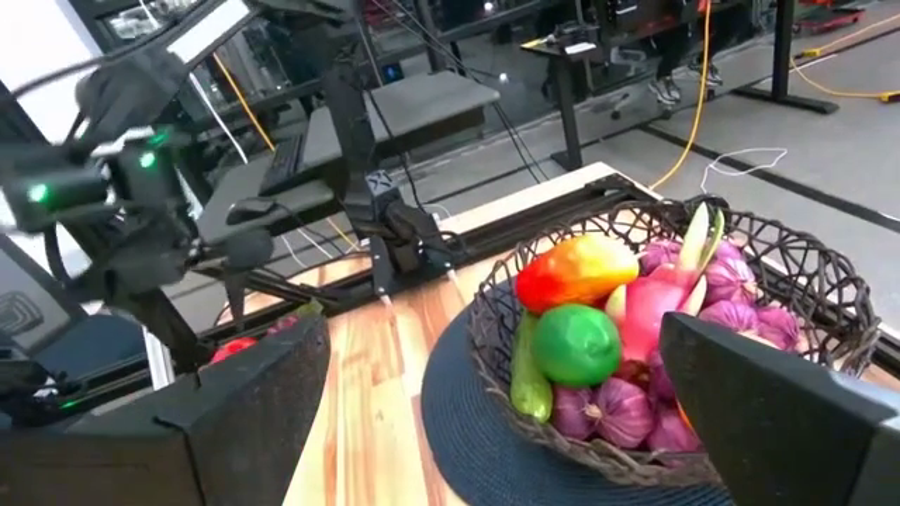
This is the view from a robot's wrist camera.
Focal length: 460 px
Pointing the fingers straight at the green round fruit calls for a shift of 7.8 cm right and 13.0 cm down.
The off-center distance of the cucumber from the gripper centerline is 4.7 cm right.
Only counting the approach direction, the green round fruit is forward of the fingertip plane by 20.0 cm.
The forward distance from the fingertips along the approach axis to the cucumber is 22.7 cm.
